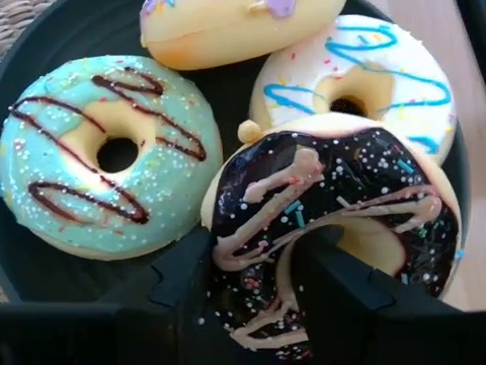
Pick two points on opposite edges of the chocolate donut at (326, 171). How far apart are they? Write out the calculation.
Real size: about 6.8 cm
Edge pixels: (211, 277), (442, 171)
Size in the image = sqrt((442 - 211)^2 + (277 - 171)^2) = 254 px
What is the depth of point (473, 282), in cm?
14.0
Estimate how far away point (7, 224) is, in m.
0.111
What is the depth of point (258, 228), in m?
0.083
